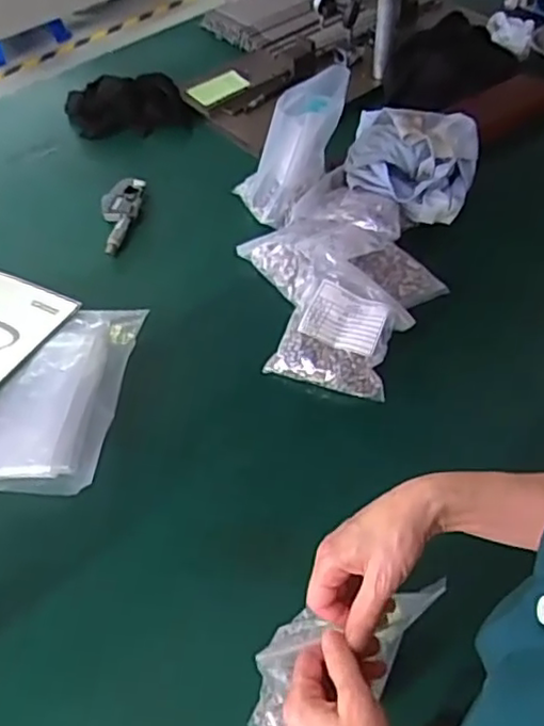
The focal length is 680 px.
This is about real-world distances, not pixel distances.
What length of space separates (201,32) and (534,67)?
672 millimetres

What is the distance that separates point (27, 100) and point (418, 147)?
2.571ft

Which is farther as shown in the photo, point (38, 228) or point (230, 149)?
point (230, 149)

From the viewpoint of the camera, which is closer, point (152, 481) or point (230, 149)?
point (152, 481)

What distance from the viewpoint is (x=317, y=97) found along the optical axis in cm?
89.1

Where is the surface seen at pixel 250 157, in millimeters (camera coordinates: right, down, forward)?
(-36, -339, 1102)

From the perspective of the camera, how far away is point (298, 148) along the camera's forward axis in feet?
2.860

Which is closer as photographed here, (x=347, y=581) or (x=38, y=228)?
(x=347, y=581)

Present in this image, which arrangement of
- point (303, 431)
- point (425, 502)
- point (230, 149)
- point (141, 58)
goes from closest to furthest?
point (425, 502) → point (303, 431) → point (230, 149) → point (141, 58)

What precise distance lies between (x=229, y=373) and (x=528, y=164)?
608 mm

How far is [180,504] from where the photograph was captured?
71.5 centimetres

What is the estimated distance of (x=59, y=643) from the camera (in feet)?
2.166

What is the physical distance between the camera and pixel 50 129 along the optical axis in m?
1.188

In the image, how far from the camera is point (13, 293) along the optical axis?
2.895ft

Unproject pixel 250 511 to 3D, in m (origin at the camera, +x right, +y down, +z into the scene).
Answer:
(-0.022, 0.156, 0.727)

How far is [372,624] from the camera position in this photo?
1.507ft

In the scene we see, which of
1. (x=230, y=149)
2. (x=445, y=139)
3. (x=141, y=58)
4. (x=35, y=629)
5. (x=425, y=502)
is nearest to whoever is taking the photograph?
(x=425, y=502)

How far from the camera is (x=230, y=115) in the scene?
3.757 feet

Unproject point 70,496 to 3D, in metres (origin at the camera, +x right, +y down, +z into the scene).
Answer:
(-0.209, 0.138, 0.728)

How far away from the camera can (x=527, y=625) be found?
0.888ft

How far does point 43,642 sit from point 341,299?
46.2 centimetres

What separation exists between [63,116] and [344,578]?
101.4cm

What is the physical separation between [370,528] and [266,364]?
371 mm
